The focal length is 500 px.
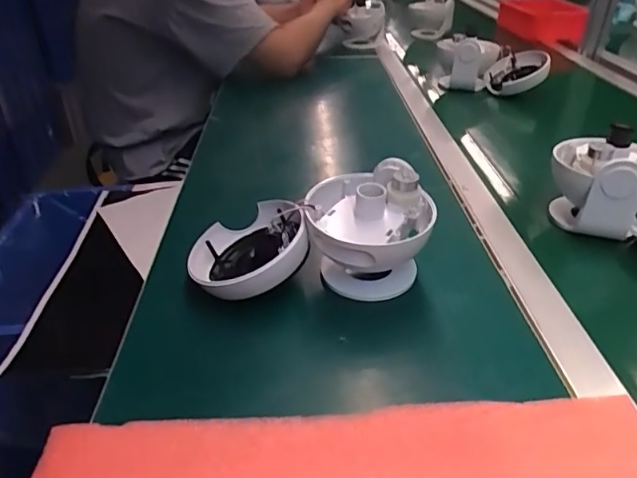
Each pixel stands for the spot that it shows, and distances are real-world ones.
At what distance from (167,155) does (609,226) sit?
910 millimetres

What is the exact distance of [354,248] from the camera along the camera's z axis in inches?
16.25

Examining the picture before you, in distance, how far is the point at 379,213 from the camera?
0.453 meters

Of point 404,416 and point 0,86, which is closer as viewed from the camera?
point 404,416

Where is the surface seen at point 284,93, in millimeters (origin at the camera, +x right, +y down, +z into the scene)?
(-66, -280, 969)

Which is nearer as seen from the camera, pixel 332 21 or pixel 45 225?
pixel 45 225

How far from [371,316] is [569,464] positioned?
0.643 ft

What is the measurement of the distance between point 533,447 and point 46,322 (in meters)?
0.620

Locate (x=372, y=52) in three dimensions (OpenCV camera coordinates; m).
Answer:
(0.131, -0.456, 1.228)

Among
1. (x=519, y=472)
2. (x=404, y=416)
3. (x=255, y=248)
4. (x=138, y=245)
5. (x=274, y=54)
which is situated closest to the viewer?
(x=519, y=472)

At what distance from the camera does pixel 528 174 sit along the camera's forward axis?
0.996 meters

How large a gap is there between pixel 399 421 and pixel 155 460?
160 millimetres

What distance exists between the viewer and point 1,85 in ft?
7.060

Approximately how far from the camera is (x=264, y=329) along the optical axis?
450mm

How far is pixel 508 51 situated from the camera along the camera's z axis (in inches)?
36.52

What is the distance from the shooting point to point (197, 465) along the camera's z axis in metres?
0.320

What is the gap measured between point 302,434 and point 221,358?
129 millimetres

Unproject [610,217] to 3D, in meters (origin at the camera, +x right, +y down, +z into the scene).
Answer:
(0.297, -0.022, 0.512)

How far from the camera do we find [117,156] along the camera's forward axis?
1225mm

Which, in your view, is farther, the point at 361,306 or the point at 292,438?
the point at 361,306

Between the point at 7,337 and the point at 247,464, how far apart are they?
496mm

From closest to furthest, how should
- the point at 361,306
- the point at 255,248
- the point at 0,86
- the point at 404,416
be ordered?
the point at 404,416, the point at 361,306, the point at 255,248, the point at 0,86

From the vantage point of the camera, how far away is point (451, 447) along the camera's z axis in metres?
0.321
